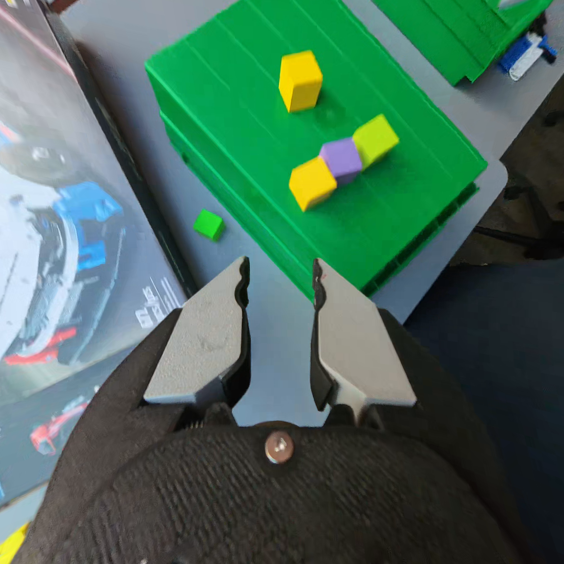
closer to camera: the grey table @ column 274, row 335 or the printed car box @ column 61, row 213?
the printed car box
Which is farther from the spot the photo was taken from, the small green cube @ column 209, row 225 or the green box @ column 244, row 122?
the small green cube
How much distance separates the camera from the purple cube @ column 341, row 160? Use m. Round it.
0.18 metres
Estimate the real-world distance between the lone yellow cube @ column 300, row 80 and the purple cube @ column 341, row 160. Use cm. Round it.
7 centimetres
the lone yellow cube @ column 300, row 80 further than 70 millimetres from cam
yes
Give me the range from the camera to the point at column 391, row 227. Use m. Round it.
0.21 metres
